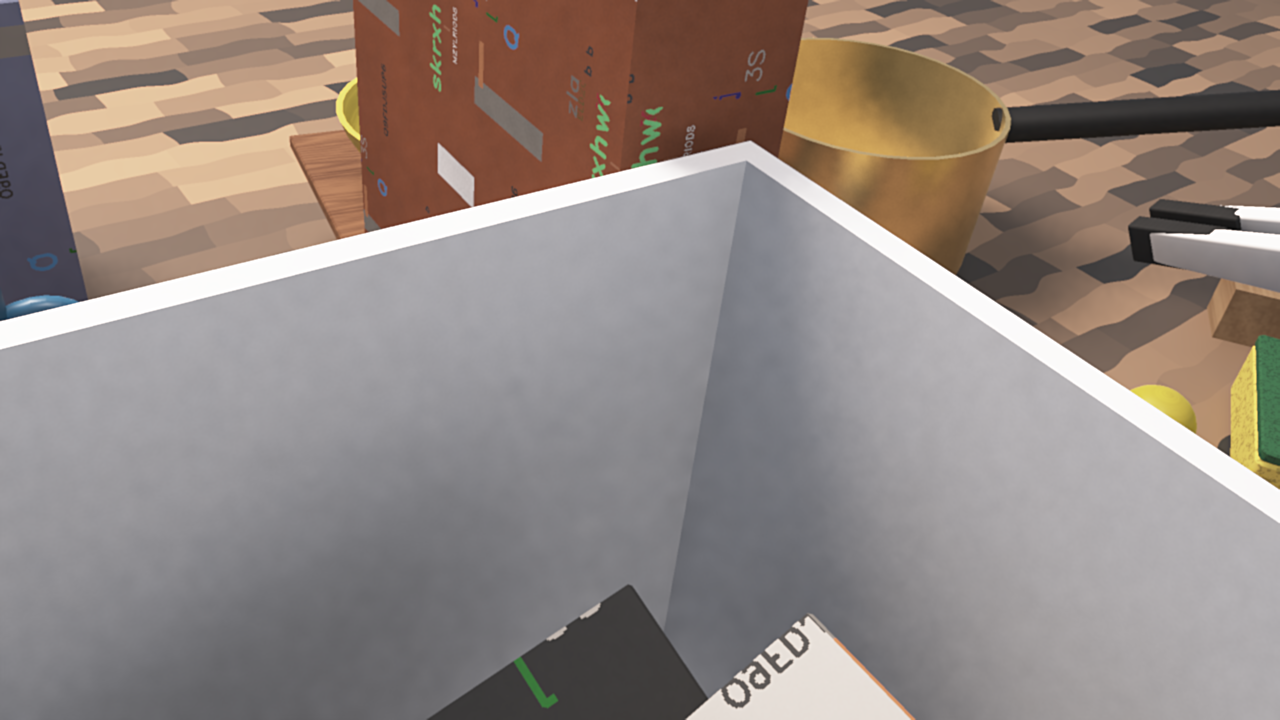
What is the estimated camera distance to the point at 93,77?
0.800m

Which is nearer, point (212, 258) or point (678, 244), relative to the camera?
point (678, 244)

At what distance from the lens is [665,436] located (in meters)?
0.363

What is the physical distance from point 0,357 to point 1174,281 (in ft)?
2.267

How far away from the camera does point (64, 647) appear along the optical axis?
0.266 meters

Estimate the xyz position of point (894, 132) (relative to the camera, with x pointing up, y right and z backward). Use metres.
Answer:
(0.154, 0.172, -0.768)

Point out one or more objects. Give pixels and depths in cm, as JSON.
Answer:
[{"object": "cube", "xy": [1243, 313], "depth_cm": 66.3}]

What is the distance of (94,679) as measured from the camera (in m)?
0.277

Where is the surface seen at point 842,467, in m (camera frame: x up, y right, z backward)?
(-0.030, 0.057, -0.317)

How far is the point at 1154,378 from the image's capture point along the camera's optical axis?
63.7cm

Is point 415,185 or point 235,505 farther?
point 415,185

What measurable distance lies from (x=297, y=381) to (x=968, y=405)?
6.25 inches

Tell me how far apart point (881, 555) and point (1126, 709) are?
0.075m

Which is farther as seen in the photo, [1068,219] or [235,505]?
[1068,219]

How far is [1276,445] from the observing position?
0.535 meters

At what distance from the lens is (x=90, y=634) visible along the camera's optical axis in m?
0.269

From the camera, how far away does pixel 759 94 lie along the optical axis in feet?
1.079

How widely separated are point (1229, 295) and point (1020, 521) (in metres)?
0.479
